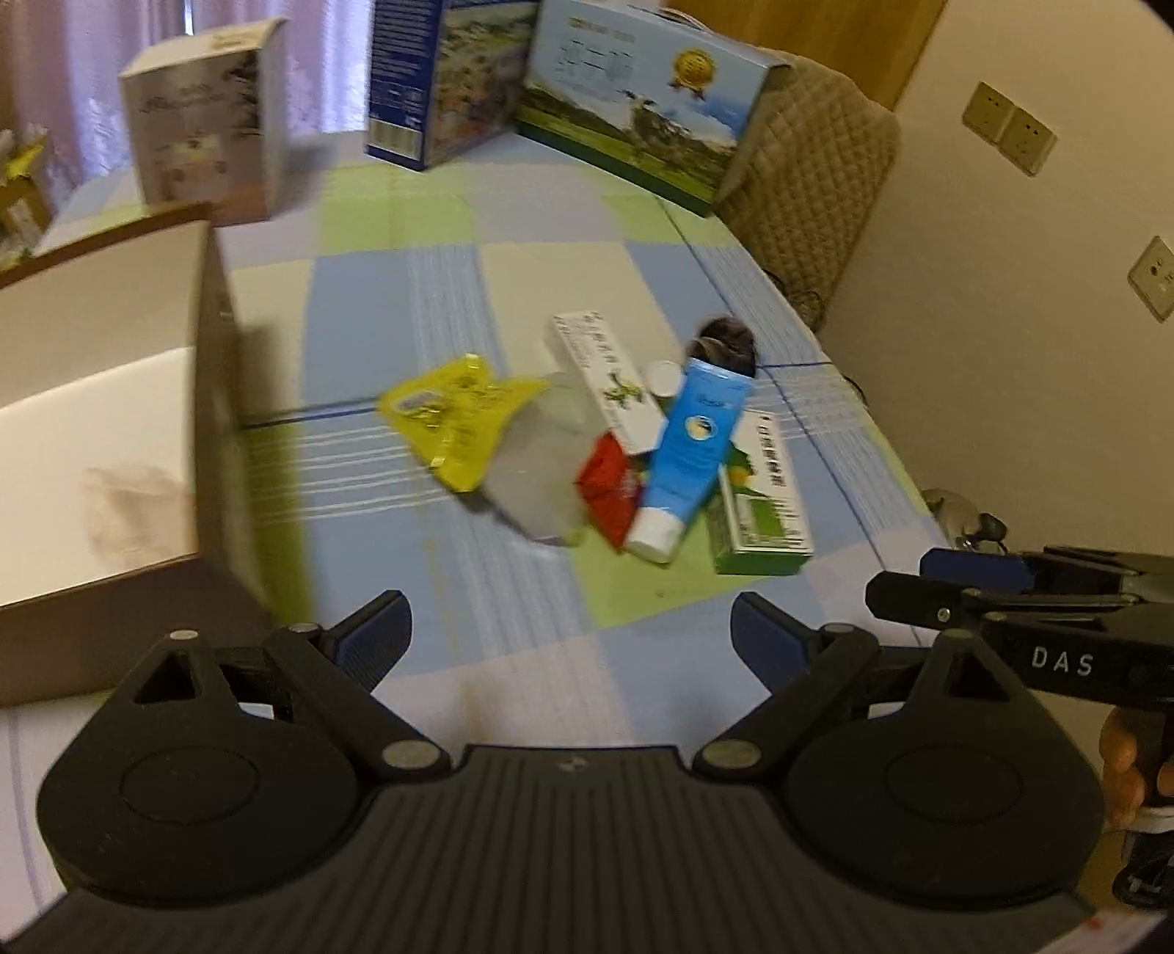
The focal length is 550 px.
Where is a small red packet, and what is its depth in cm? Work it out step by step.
Location: (610, 489)
Opposite edges: (587, 507), (638, 477)
Span in pixels = sqrt((638 - 587)^2 + (507 - 477)^2) = 59 px
Real span: about 3.3 cm
Depth = focal length * real span / span in pixels = 550 * 3.3 / 59 = 30.8 cm
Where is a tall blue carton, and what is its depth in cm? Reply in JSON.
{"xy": [441, 74], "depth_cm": 42.1}
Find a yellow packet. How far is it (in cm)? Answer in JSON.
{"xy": [456, 412], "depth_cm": 31.0}
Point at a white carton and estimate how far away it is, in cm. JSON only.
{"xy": [202, 122], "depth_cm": 30.5}
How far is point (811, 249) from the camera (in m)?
0.85
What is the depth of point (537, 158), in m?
0.57
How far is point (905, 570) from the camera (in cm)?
34.5
